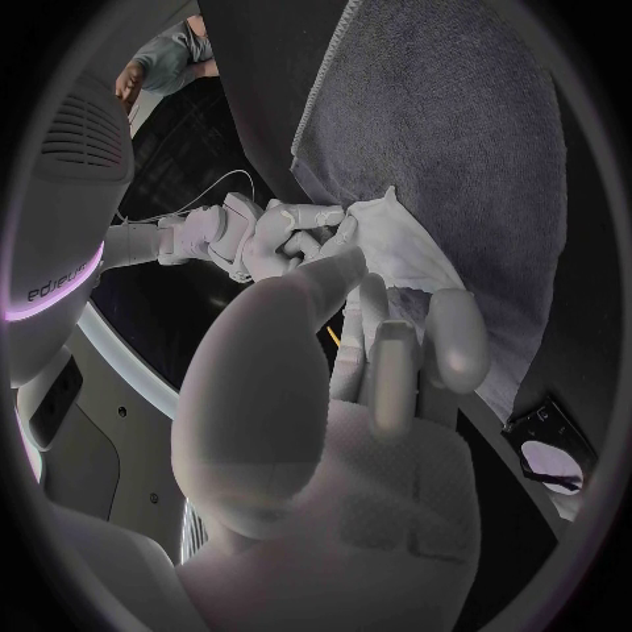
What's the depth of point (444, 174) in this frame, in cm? About 6.7 cm.
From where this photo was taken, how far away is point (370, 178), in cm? About 12.5 cm.
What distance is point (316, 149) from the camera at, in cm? About 15.5 cm.
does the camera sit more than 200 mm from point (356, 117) No.
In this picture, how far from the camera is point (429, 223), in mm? About 100 mm.
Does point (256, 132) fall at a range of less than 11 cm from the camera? No.
